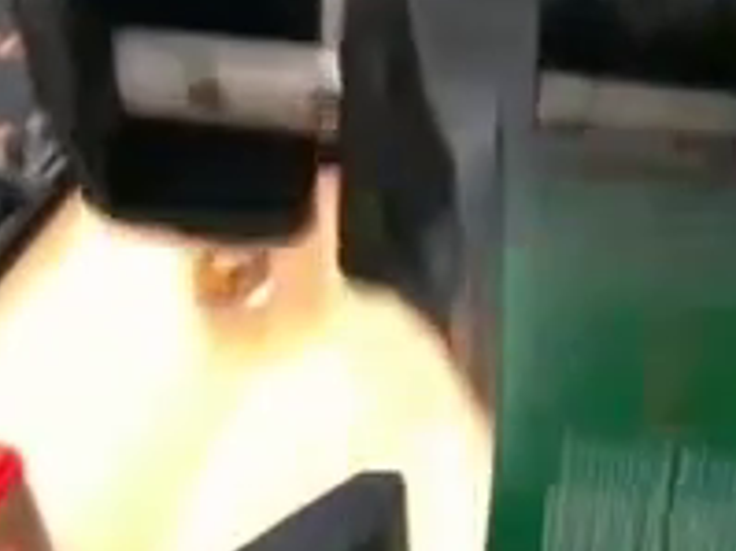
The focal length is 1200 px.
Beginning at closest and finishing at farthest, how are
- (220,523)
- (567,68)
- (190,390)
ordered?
1. (567,68)
2. (220,523)
3. (190,390)

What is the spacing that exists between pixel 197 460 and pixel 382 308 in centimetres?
13.3

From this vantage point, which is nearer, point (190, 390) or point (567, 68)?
point (567, 68)

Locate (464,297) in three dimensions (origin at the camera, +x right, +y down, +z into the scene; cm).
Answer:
(1.4, 0.3, 17.2)

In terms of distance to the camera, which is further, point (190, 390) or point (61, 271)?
point (61, 271)

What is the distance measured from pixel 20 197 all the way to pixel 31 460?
0.222 metres

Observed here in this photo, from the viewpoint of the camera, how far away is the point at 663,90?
0.196 m

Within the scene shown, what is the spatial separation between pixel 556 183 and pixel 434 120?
0.223 ft

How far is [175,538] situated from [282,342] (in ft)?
0.445

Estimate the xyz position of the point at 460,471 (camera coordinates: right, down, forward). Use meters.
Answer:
(0.040, 0.083, 0.505)

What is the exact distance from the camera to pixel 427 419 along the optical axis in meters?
0.537

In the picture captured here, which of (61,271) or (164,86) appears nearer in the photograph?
(164,86)

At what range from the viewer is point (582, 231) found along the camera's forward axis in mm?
99

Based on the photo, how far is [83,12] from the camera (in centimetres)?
19.6

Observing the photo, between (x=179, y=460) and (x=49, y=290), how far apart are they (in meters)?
0.177

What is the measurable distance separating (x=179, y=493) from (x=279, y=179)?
1.062 feet

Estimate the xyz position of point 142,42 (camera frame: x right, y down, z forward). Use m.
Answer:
(-0.035, -0.037, 0.201)

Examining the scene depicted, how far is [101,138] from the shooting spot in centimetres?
20.8

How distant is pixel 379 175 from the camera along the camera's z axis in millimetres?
189

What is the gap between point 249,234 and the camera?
221mm

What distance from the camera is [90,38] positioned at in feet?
0.651

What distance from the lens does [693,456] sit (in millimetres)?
95

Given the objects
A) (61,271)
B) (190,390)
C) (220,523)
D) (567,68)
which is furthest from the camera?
(61,271)
